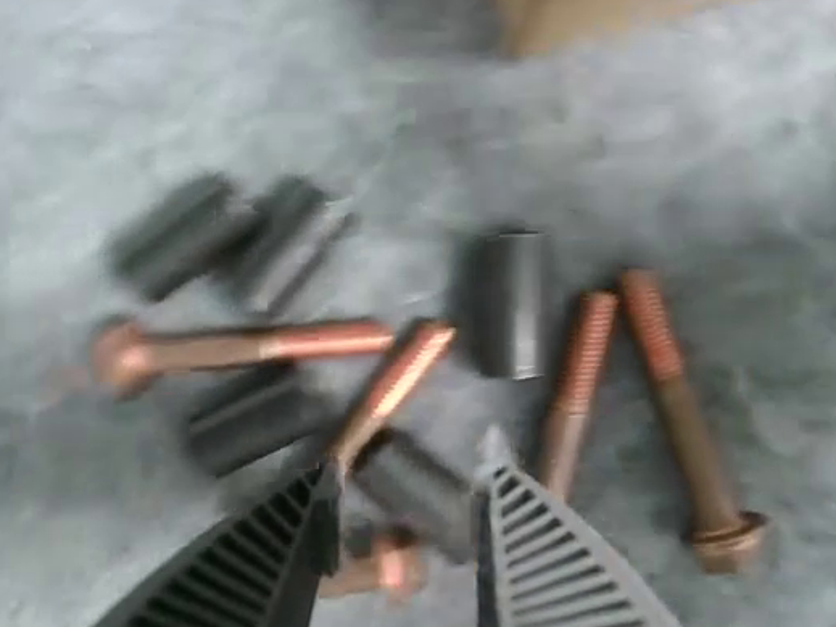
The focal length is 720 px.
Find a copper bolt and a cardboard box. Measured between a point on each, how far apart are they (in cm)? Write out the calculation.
Copper bolt: pixel (727, 535), depth: about 17.0 cm
Cardboard box: pixel (548, 12), depth: about 15.4 cm
Difference in the image plane: about 12.3 cm
Depth difference = 17.0 - 15.4 = 1.6 cm
Distance = sqrt(difference in the image plane^2 + depth difference^2) = sqrt(12.3^2 + 1.6^2) = 12.4 cm
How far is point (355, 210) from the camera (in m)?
0.187
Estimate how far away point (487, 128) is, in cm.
18.3
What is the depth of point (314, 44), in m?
0.187
